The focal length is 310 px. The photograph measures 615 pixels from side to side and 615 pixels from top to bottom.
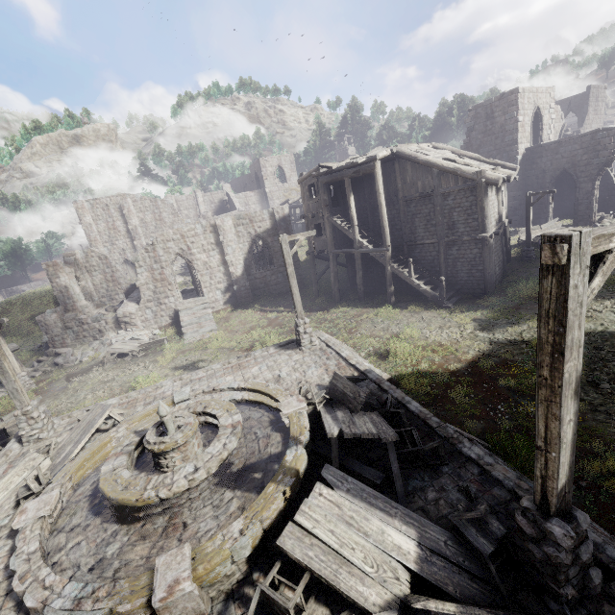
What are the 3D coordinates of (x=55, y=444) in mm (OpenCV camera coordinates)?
(-7722, 4192, 9414)

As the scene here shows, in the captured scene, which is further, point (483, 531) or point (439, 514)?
point (439, 514)

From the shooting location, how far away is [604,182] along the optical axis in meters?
25.0

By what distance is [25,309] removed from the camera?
3014cm

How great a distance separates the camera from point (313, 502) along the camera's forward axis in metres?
5.11

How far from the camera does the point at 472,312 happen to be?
55.3 ft

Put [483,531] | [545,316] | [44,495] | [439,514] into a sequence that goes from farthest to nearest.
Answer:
[44,495], [439,514], [483,531], [545,316]

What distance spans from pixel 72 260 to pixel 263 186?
97.6ft

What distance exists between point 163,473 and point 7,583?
127 inches

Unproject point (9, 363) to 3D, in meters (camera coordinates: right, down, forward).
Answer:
(-9.65, 1.82, 9.95)

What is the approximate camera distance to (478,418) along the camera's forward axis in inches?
373

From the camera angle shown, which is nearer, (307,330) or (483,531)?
(483,531)

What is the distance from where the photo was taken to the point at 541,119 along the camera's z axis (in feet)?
87.9

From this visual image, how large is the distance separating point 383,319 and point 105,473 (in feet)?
49.5

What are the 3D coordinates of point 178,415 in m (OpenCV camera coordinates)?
(-3.13, 2.61, 7.44)

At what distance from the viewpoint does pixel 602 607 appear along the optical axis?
12.9ft

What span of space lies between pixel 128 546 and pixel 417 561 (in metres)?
4.95

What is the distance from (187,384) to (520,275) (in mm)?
19862

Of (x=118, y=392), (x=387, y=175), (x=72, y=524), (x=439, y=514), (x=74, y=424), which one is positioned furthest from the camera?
(x=387, y=175)

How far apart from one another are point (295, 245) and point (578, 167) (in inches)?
1009

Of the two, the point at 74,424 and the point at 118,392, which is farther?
the point at 118,392

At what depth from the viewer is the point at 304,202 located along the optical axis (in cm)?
2344

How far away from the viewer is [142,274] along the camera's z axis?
80.0 ft
